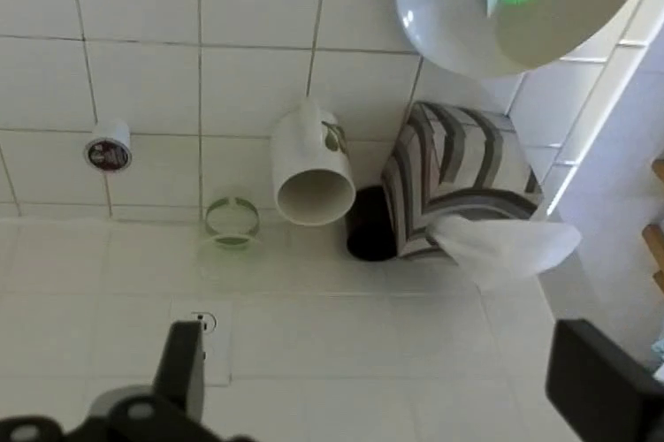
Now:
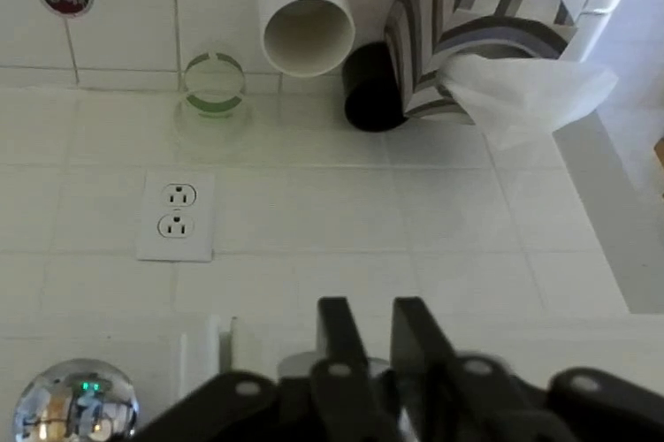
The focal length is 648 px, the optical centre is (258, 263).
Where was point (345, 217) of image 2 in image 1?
[347, 343]
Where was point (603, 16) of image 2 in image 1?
[572, 166]
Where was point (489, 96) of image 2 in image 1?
[471, 247]
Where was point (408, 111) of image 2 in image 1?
[402, 255]
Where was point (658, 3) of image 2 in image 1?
[637, 106]
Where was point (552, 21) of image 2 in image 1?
[523, 190]
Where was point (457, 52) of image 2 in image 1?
[443, 213]
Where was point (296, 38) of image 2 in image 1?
[305, 195]
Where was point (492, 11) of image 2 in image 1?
[471, 182]
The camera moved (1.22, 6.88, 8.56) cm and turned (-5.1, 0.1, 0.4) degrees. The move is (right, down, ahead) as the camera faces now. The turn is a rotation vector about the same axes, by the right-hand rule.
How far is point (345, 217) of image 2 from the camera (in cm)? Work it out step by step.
In image 1: (347, 343)
Lens distortion: small
With the camera's turn undone = (347, 343) rotated by (5.1, -0.1, -0.4) degrees = (346, 284)
Shift in y = 284 - 217 = 67 px
Pixels from centre = 284 - 263 = 21 px
Depth = (focal length × move down - pixels from centre × move ahead) / shift = (648 × 6.88 - 21 × 8.56) / 67 = (4458.24 - 179.76) / 67 = 4278.48 / 67 = 63.9 cm
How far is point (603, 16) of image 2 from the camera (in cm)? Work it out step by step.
In image 1: (572, 166)
Lens distortion: small
With the camera's turn undone = (572, 166) rotated by (5.1, -0.1, -0.4) degrees = (575, 104)
Shift in y = 104 - 16 = 88 px
Pixels from centre = 104 - 263 = -159 px
Depth = (focal length × move down - pixels from centre × move ahead) / shift = (648 × 6.88 - (-159) × 8.56) / 88 = (4458.24 - (-1361.04)) / 88 = 5819.28 / 88 = 66.1 cm
